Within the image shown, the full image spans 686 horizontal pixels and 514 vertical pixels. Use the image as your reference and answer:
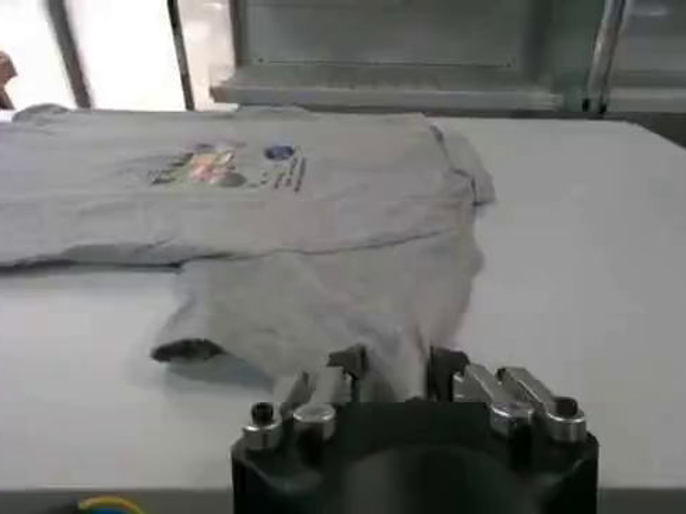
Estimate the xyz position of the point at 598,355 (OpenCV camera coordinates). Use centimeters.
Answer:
(12.5, 4.8, 21.4)

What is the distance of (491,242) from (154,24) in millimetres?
1799

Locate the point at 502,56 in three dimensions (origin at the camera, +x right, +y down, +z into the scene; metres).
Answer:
(0.450, -0.564, 1.270)

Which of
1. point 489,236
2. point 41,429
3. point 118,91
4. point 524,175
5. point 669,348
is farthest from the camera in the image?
point 118,91

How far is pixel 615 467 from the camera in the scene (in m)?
0.16

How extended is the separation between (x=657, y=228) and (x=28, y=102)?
229.8 cm

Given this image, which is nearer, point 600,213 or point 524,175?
point 600,213

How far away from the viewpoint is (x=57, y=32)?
1.78 m

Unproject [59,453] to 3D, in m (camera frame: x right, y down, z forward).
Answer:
(-0.105, 0.073, 0.180)

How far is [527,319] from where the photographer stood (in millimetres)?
240

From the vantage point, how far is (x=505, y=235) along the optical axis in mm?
316

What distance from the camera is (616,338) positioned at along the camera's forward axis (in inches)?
8.82

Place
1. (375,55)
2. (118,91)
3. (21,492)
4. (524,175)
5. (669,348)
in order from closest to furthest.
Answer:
(21,492) → (669,348) → (524,175) → (375,55) → (118,91)

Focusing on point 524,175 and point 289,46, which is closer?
point 524,175

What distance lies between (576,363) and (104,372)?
21.7 centimetres

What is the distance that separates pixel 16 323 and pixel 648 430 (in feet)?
0.98

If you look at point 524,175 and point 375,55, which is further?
point 375,55

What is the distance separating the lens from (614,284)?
262 millimetres

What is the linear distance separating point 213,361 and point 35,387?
7.2cm

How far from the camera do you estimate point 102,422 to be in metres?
0.19

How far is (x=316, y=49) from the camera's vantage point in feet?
4.42

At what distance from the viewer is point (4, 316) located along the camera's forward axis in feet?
0.82

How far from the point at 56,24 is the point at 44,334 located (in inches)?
77.23
